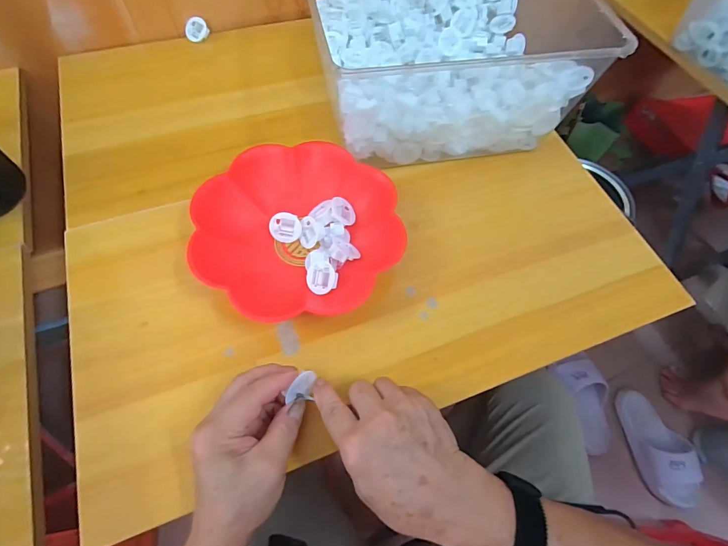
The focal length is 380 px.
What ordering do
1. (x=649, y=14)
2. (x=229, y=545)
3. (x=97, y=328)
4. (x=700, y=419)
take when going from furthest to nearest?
(x=700, y=419)
(x=649, y=14)
(x=97, y=328)
(x=229, y=545)

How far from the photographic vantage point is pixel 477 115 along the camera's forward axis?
1.357ft

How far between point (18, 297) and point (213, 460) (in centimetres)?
27.5

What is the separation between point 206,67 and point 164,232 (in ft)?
0.905

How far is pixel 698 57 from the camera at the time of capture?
569mm

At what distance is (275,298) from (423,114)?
9.89 inches

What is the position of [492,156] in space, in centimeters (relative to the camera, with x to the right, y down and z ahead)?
(16.4, -14.8, 48.6)

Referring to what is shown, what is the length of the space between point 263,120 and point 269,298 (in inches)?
10.35

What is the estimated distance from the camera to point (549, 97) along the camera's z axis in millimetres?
412

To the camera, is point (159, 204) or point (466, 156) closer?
point (159, 204)

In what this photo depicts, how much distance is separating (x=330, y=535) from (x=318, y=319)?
0.228 metres

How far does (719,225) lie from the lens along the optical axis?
1023mm

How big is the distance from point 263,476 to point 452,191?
0.348m

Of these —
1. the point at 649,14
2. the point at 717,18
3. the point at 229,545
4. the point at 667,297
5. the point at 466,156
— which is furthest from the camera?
the point at 649,14

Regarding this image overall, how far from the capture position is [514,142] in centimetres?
46.9

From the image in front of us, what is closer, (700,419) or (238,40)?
(238,40)

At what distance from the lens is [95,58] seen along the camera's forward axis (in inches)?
20.75

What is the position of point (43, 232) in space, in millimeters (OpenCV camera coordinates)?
(-347, -44, 414)

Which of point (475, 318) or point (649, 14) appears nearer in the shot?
point (475, 318)

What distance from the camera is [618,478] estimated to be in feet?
2.511

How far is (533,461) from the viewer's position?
1.537 feet

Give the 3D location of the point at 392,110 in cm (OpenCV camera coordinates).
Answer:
(3.0, -17.3, 40.5)

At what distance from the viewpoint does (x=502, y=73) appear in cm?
47.8
